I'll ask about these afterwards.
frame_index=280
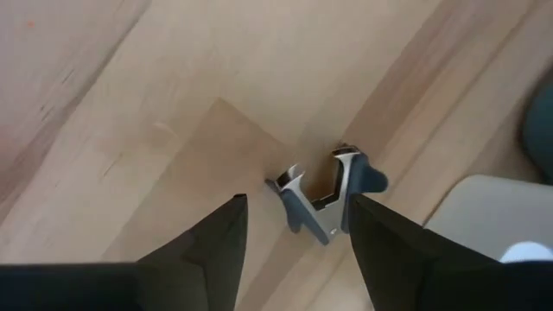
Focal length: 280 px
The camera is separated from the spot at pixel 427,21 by 6in.
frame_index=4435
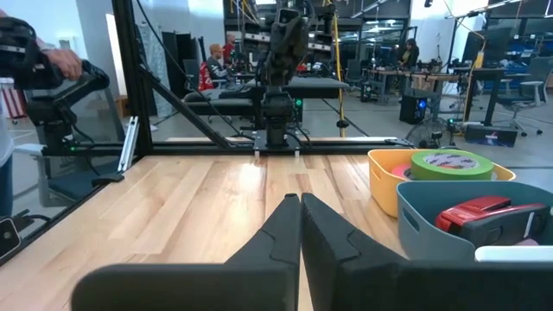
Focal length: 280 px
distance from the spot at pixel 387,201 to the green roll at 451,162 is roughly 5in
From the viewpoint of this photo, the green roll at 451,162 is 19in away.
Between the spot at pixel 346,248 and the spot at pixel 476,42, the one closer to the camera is the spot at pixel 346,248.
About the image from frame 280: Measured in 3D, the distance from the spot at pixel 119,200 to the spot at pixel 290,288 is 4in.
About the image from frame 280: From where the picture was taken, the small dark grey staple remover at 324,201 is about 6in away.
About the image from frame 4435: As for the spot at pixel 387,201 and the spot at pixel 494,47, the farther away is the spot at pixel 494,47.
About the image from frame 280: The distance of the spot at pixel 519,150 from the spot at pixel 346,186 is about 5in.
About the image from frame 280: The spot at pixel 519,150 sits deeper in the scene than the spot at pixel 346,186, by 2in.
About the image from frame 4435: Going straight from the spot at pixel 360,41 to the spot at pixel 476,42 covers 77in.
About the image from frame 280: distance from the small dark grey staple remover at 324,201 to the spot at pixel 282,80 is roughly 3in
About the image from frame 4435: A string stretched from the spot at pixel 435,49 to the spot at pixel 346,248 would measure 241in.
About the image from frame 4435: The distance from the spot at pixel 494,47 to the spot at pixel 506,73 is 24in.
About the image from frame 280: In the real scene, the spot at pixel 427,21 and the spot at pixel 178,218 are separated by 7in, point to point.
